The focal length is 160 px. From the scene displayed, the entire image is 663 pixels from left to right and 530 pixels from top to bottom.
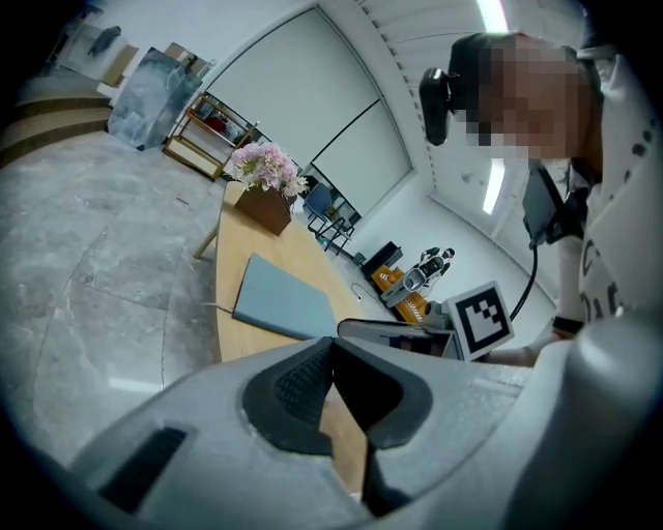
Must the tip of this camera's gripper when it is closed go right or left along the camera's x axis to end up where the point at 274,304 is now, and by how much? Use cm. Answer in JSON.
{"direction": "left", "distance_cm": 10.0}

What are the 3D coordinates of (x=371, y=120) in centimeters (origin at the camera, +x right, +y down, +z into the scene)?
(66.9, -236.0, 206.6)

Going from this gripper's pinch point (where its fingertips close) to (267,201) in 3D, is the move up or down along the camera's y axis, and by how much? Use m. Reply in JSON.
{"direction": "up", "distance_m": 0.225}

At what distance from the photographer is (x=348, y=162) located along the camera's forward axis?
2475 mm

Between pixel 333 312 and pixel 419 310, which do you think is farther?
pixel 419 310

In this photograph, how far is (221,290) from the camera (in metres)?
0.193

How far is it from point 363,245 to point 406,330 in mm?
3876

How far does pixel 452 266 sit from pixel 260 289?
3995 millimetres

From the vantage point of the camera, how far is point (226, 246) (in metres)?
0.262

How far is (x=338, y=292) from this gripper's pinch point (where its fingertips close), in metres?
0.429

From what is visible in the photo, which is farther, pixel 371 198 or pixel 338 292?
pixel 371 198

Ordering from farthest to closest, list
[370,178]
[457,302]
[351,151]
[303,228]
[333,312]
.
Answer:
1. [370,178]
2. [351,151]
3. [303,228]
4. [333,312]
5. [457,302]

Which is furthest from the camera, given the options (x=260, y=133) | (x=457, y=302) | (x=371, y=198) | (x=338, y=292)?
(x=371, y=198)

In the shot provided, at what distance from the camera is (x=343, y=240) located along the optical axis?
3.431 meters

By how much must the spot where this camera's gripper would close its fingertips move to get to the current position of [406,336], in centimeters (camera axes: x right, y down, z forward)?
(6.9, 2.5, 3.3)

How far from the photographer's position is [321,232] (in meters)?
2.829

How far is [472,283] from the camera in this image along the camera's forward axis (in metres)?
2.688

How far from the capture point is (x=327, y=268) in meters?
0.642

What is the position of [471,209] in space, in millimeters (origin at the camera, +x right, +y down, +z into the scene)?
(3239, -1185, 2806)

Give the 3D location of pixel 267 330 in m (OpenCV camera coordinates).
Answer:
(-0.092, 0.101, 0.206)

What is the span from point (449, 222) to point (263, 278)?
4420 millimetres

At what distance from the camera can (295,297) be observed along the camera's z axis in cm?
29.7

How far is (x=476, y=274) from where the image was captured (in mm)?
2689

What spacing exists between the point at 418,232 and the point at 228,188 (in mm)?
4171

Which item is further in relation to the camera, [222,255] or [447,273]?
[447,273]

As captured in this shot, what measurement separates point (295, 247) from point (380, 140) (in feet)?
9.937

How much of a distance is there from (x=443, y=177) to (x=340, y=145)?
2496 millimetres
